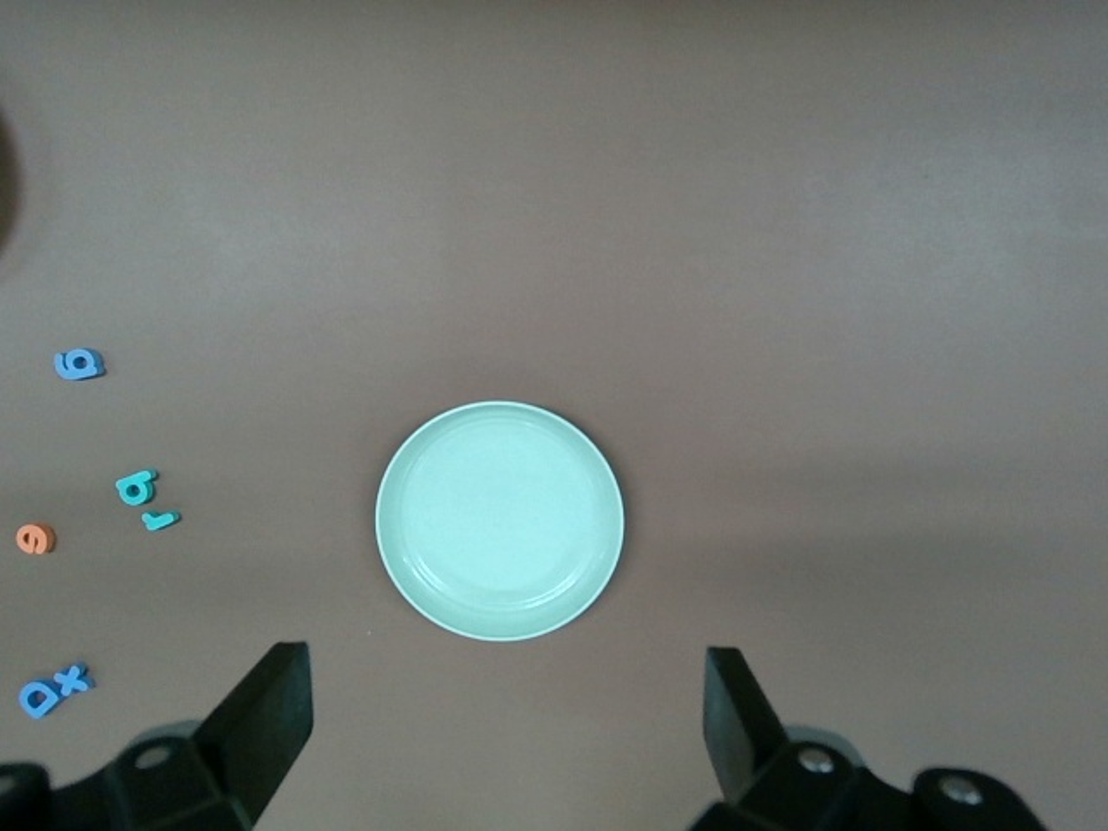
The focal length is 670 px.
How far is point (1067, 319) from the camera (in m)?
0.529
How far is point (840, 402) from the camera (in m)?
0.541
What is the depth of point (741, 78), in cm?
50.9
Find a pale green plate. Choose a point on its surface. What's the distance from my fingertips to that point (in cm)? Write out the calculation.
Where the fingertips would meet: at (514, 662), depth ~ 16.4 cm
Pale green plate: at (502, 523), depth ~ 55.5 cm
Ahead = object depth - fingertip depth = 55.5 - 16.4 = 39.1 cm
Right of the fingertips ~ -3.5 cm
Down from the fingertips ~ 2.7 cm
Distance = sqrt(ahead**2 + right**2 + down**2) = sqrt(39.1**2 + (-3.5)**2 + 2.7**2) = 39.3 cm
